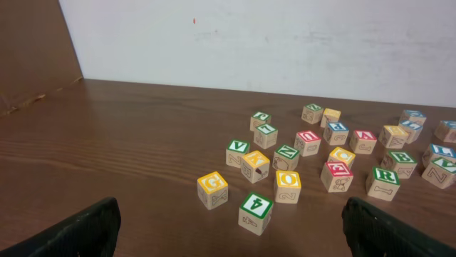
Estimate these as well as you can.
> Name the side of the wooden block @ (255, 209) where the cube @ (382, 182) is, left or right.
right
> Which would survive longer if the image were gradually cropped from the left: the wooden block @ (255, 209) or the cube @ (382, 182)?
the cube
